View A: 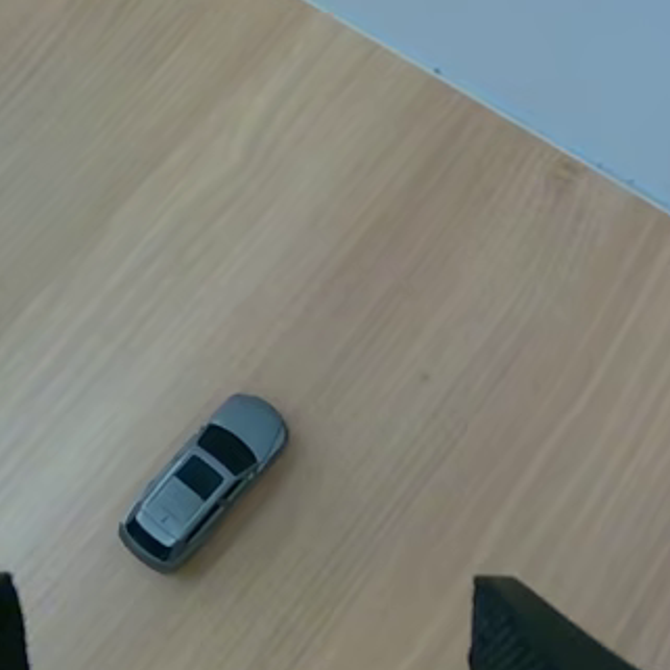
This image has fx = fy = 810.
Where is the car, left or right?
Left

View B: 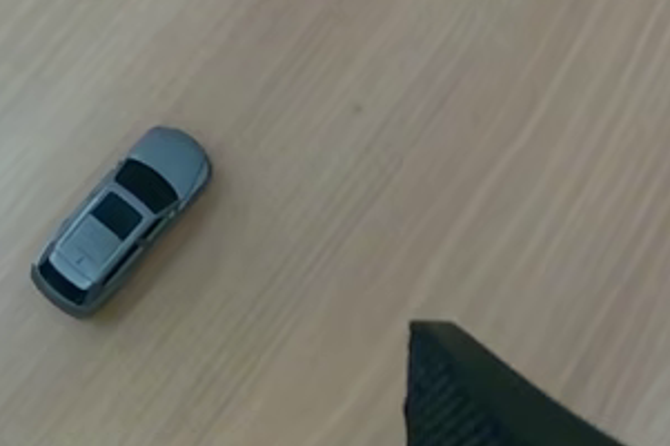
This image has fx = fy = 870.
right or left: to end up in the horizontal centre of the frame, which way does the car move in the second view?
Right

